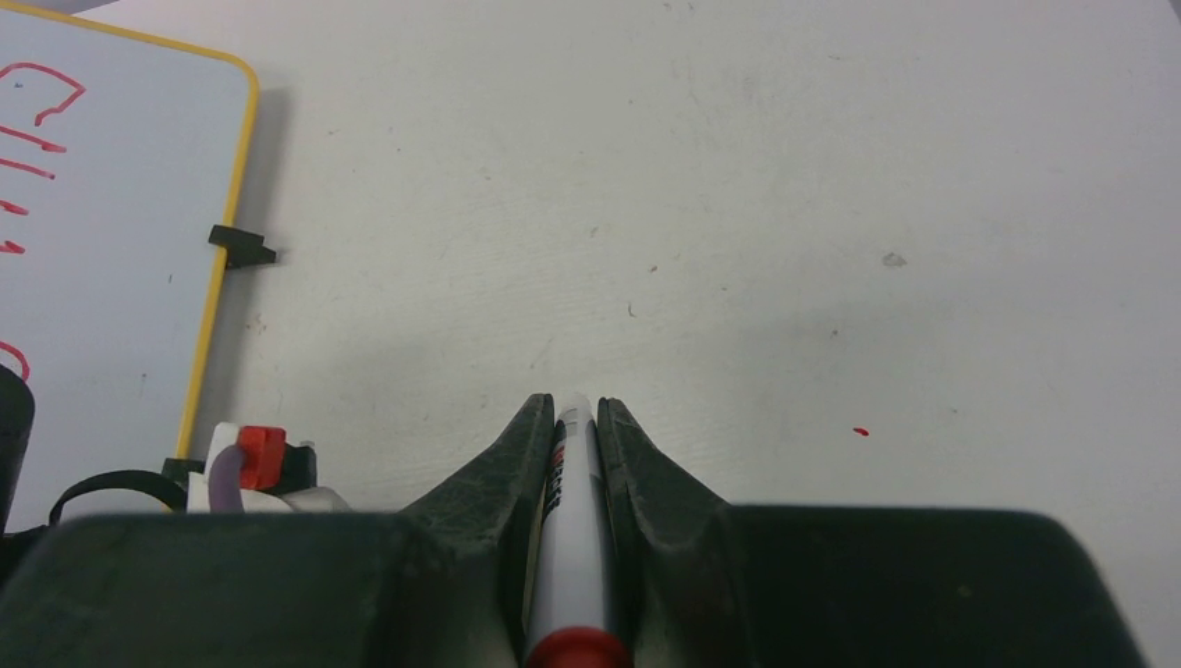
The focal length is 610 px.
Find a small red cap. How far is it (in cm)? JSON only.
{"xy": [259, 439], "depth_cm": 17.8}
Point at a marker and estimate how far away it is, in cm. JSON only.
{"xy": [571, 639], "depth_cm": 7.0}
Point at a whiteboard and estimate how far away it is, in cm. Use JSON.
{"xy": [124, 103], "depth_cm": 39.9}
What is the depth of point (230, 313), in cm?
41.6
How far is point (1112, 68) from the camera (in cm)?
33.4
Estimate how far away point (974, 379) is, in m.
0.302
